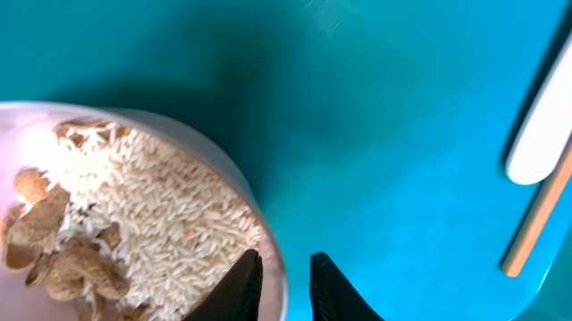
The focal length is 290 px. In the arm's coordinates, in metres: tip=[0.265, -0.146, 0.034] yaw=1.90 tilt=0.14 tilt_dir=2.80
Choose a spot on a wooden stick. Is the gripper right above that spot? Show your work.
Wooden stick: at (555, 183)
Going straight down, the gripper lands at: (277, 205)
Offset right in the image ≈ 0.129 m
Offset up in the image ≈ 0.010 m
Image right, in the arm's axes = (cos(yaw), sin(yaw)) = (cos(1.90), sin(1.90)) = (-0.323, 0.946)
Image up, in the arm's axes = (-sin(yaw), cos(yaw)) = (-0.946, -0.323)
Move = offset right × image right + offset up × image up = 0.129 × (-0.323, 0.946) + 0.010 × (-0.946, -0.323) = (-0.051, 0.119) m
Target = tip + move = (0.265, -0.146) + (-0.051, 0.119) = (0.214, -0.027) m
Distance to move = √((-0.051)² + 0.119²) = 0.129 m
Lined up (within 0.02 m)? 0.129 ≥ 0.02, so no
